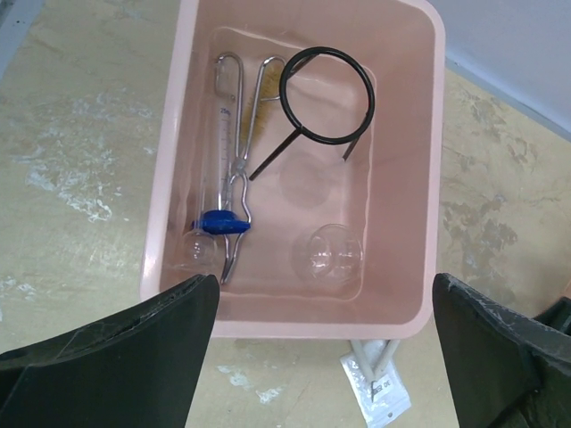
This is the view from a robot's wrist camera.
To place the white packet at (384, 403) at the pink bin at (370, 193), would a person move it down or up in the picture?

up

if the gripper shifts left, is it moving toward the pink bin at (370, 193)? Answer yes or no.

no

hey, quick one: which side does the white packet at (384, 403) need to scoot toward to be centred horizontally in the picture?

left

